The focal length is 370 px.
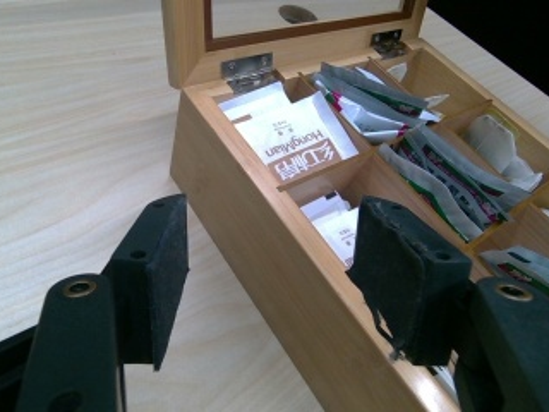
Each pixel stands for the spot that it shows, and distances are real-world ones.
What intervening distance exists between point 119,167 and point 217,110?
93 millimetres

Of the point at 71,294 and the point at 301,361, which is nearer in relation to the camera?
the point at 71,294

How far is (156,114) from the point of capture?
0.934ft

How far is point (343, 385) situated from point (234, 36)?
191 mm

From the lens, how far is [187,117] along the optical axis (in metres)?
0.206

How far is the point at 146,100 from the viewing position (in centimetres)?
29.0

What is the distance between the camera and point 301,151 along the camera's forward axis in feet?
0.693

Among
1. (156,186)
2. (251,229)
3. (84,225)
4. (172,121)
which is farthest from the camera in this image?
(172,121)

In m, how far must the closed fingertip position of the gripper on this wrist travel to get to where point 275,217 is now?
0.058

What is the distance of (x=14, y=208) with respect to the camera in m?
0.207

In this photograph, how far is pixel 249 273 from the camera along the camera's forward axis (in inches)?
8.32

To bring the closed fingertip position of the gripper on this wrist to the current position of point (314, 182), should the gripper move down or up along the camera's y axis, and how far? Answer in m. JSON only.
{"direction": "up", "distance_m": 0.020}

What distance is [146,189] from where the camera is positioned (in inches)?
9.54

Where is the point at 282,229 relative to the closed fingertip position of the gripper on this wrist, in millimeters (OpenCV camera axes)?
(4, 3, 57)

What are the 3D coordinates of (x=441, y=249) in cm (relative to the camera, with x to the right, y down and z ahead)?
(3.4, 0.9, 8.0)

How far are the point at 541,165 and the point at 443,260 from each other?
0.254 m

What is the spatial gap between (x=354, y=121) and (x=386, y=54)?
0.091 metres

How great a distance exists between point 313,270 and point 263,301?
0.188 feet

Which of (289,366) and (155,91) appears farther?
(155,91)

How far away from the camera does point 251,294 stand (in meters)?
0.218

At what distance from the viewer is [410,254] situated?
81 millimetres

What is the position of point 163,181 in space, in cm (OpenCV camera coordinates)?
(-7.6, -1.7, 25.1)

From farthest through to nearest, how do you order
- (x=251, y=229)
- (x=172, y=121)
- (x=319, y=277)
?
(x=172, y=121) > (x=251, y=229) > (x=319, y=277)

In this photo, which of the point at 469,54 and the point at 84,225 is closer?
the point at 84,225

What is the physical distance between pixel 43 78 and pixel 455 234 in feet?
0.988

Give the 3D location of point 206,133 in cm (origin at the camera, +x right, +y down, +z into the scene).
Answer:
(-3.6, -3.9, 19.6)

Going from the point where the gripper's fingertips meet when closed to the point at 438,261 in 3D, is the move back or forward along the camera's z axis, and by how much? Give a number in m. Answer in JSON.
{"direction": "back", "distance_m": 0.038}
